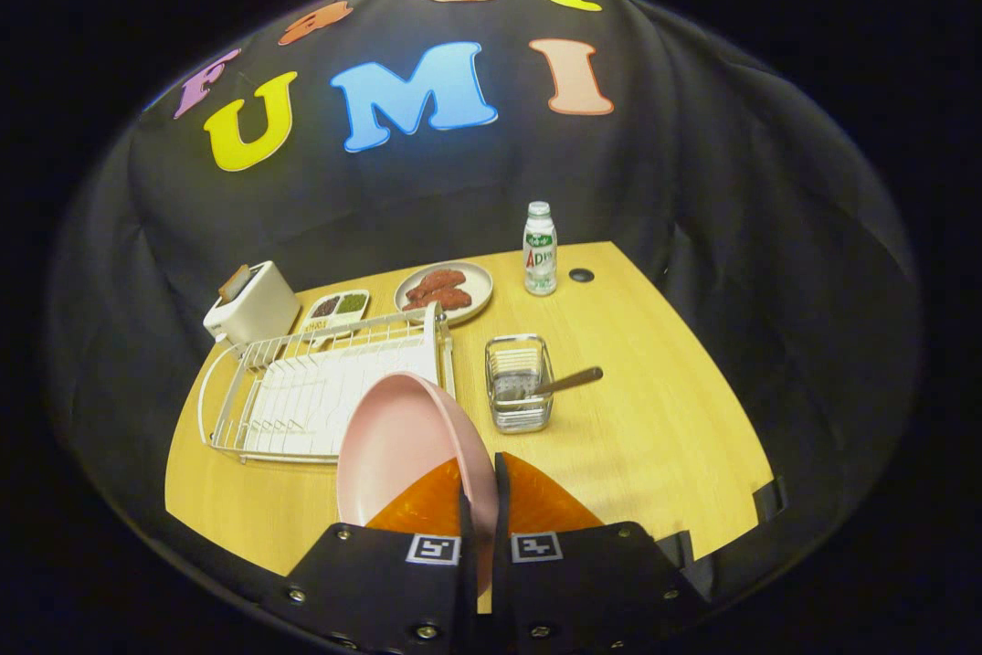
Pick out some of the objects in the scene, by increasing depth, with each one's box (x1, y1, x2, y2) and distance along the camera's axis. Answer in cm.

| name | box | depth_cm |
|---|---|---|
| metal wire basket | [485, 333, 553, 433] | 38.2 |
| white dish rack | [197, 302, 456, 463] | 44.2 |
| white plastic bottle | [523, 201, 557, 296] | 46.9 |
| white toaster | [203, 260, 301, 344] | 51.3 |
| round white plate | [394, 261, 493, 325] | 60.7 |

